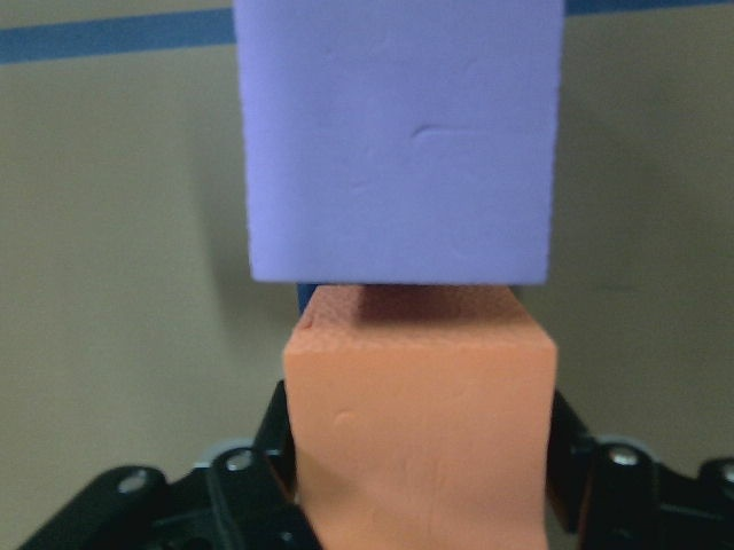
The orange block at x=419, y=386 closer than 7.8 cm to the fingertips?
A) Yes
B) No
A
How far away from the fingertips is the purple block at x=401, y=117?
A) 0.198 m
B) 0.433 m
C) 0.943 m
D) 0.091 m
D
